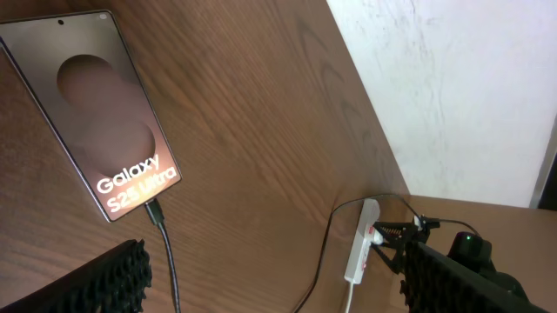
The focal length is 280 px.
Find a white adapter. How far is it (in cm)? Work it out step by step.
Location: (368, 236)
Edge pixels: (356, 283), (378, 203)
Span in the image = sqrt((378 - 356)^2 + (283 - 203)^2) = 83 px
Actual span ≈ 20.3 cm
Depth = focal length * actual span / span in the image = 280 * 20.3 / 83 = 68.5 cm
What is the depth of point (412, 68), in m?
0.584
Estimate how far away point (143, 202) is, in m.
0.261
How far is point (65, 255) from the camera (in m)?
0.224
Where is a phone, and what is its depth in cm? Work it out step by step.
Location: (66, 50)
Edge pixels: (50, 125), (137, 74)
Span in the image = sqrt((137 - 50)^2 + (125 - 74)^2) = 101 px
Actual span ≈ 7.7 cm
Depth = focal length * actual span / span in the image = 280 * 7.7 / 101 = 21.3 cm
